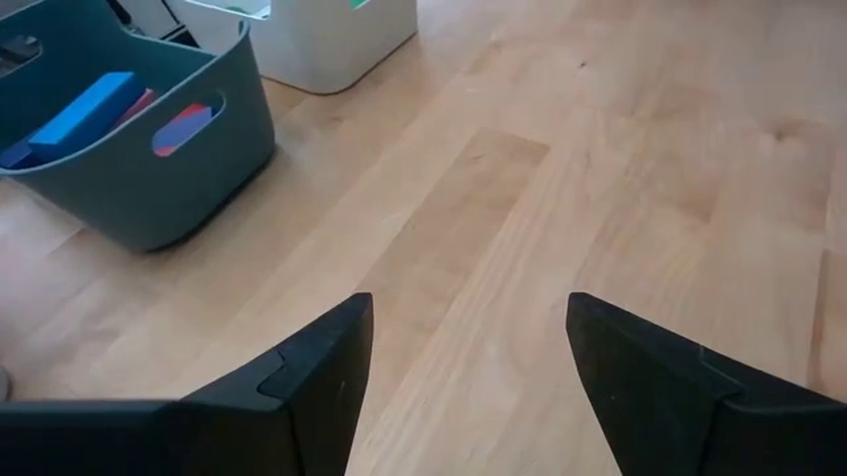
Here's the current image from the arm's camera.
For the fingers to line up with the teal tray @ 146,197, the hand should shift 0.153 m to the left.
Relative to the end effector, the blue block @ 84,120 falls on the left.
Aligning the fingers with the teal tray @ 146,197, as seen in the wrist camera, takes a vertical move of 0.003 m up.
Looking down the gripper's axis, the fingertips are behind the teal tray @ 146,197 by 0.114 m.
The fingertips would come level with the blue block @ 84,120 after a forward move of 0.174 m.
